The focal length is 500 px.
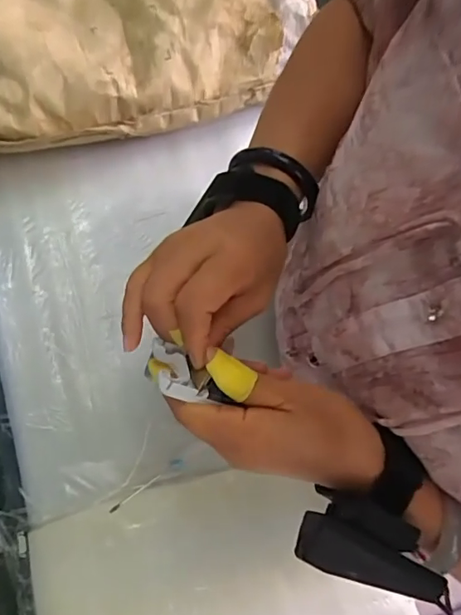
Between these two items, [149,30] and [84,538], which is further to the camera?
[149,30]

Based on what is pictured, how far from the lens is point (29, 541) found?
0.448 meters

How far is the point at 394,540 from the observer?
0.285 m

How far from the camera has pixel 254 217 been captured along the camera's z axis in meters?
0.324

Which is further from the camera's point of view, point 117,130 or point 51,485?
point 117,130

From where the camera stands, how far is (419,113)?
0.273 meters

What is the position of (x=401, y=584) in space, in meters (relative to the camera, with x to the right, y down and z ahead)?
(0.084, 0.148, 0.285)

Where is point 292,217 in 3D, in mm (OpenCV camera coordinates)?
(34, -57, 350)

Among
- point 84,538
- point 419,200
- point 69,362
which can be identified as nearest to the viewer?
point 419,200

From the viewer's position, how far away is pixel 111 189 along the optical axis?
0.560 m

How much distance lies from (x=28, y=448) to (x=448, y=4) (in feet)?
1.515

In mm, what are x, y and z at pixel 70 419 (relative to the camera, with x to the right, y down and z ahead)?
(-170, 117, 490)

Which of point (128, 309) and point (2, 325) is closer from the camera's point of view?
point (128, 309)

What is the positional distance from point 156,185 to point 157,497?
342 mm

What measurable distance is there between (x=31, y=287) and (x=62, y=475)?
0.198 meters

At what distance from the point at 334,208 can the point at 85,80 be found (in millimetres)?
328

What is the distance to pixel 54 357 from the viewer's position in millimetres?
501

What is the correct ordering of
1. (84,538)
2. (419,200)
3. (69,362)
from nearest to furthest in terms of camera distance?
(419,200) < (84,538) < (69,362)

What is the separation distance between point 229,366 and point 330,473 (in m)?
0.084

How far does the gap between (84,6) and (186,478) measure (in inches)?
19.90

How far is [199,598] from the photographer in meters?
0.467

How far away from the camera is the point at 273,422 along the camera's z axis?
0.940 ft

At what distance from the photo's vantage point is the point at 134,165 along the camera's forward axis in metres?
0.575
